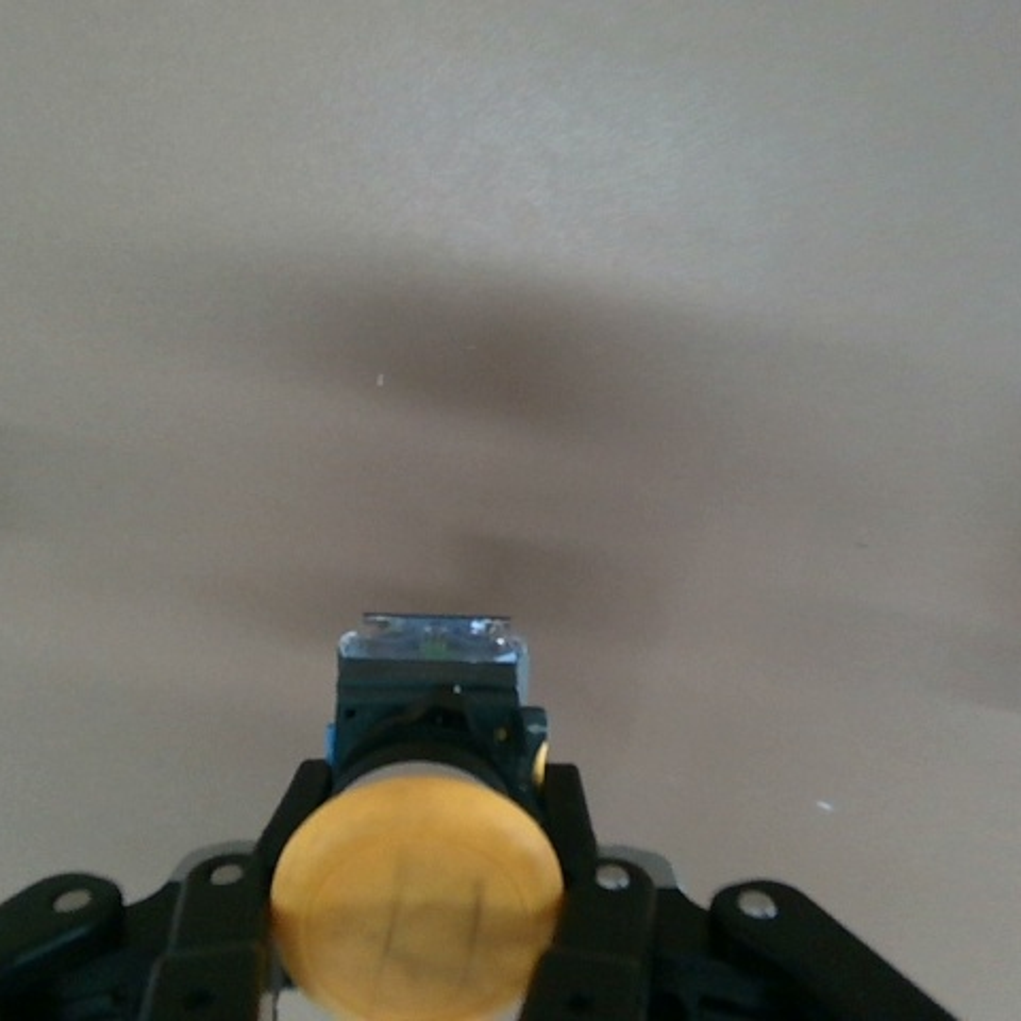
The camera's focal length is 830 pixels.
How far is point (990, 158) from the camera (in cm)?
23.9
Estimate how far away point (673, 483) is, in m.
0.27
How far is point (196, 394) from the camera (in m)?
0.27
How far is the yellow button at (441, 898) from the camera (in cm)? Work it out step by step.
Real span ≈ 3.9 cm
Edges: (271, 898), (560, 898)
Span in pixels = 560 - 271 = 289 px
Depth = focal length · real span / span in pixels = 830 · 3.9 / 289 = 11.2 cm
